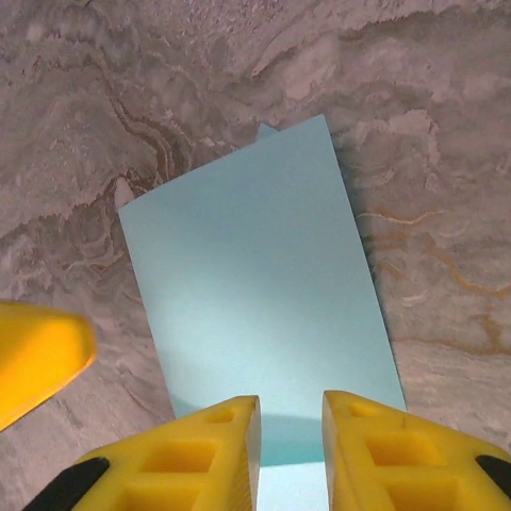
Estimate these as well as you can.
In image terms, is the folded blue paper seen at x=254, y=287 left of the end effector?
Yep.

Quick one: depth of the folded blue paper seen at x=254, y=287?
Estimated at 14.6 cm.

